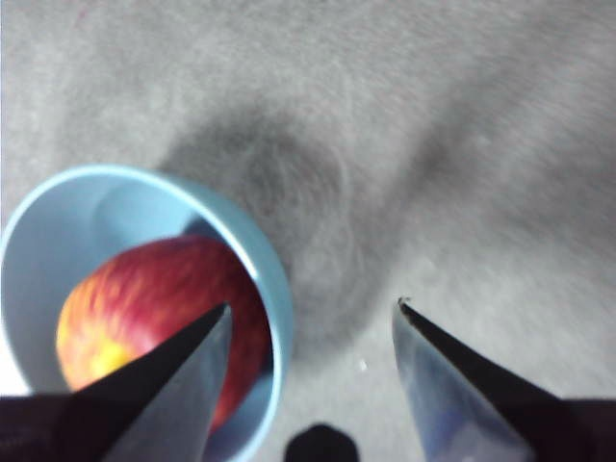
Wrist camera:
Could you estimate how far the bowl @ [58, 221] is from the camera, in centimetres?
17.9 cm.
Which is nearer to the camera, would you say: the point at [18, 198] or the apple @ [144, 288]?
The apple @ [144, 288].
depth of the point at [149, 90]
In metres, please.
0.197 m.
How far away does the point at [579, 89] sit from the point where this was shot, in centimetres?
14.8 cm.
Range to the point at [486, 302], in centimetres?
17.2 cm.
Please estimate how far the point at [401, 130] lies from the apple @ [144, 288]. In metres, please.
0.109 m.
